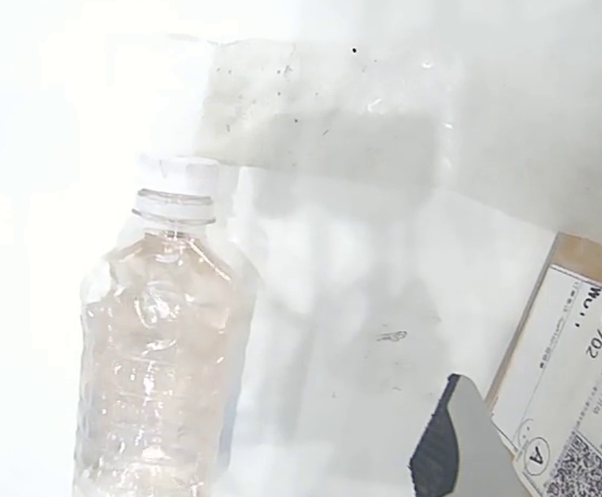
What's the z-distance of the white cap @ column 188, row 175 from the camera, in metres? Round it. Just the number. 0.18
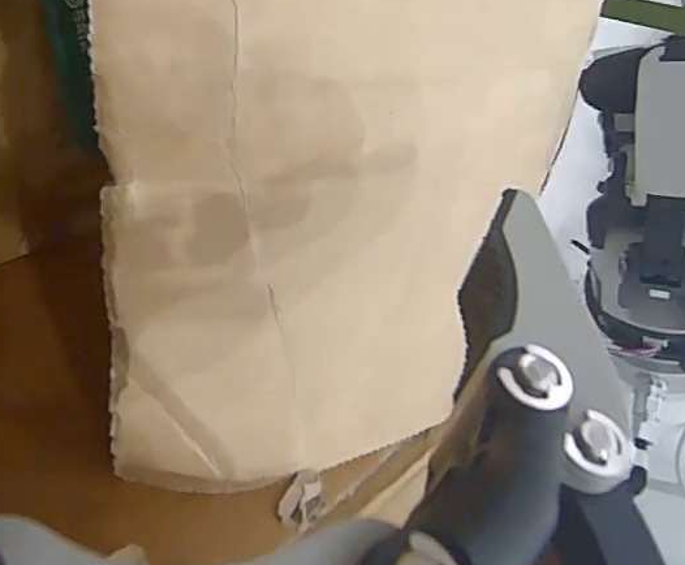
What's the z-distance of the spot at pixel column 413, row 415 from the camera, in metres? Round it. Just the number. 0.21
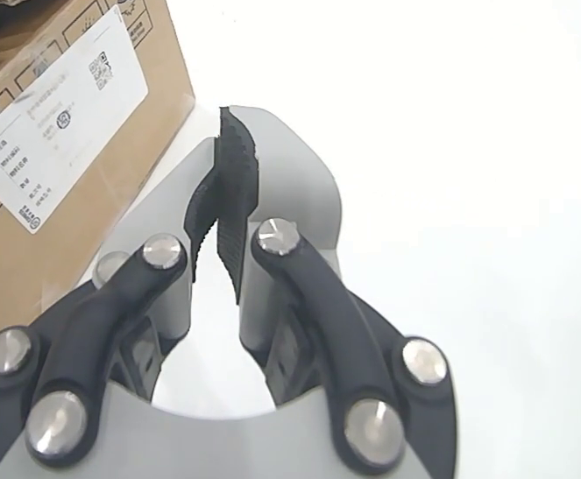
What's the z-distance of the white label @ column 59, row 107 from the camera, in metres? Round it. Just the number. 0.22
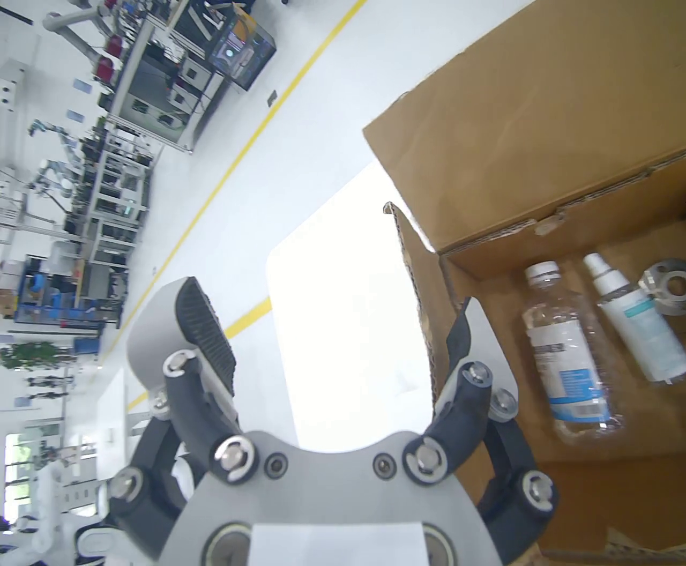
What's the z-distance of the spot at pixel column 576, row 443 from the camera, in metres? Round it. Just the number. 0.23
